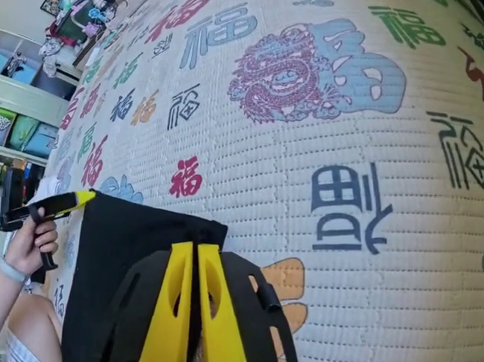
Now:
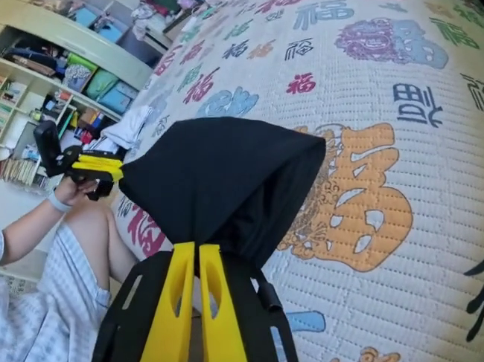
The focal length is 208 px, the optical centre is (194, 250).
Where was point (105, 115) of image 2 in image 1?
[33, 163]
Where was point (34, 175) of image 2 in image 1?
out of view
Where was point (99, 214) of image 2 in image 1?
[41, 313]
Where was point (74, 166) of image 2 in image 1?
moved
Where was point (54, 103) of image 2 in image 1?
out of view
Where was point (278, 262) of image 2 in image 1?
out of view
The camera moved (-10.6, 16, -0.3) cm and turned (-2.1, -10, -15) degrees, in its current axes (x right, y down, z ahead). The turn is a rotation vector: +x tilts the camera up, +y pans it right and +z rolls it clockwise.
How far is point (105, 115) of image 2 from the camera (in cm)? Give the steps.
Same point in image 1: (33, 163)
Lens distortion: too large to triangulate
Estimated depth ≈ 205.8 cm
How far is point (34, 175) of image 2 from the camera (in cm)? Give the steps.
Same point in image 1: out of view, so can't triangulate
Estimated depth ≈ 188.7 cm
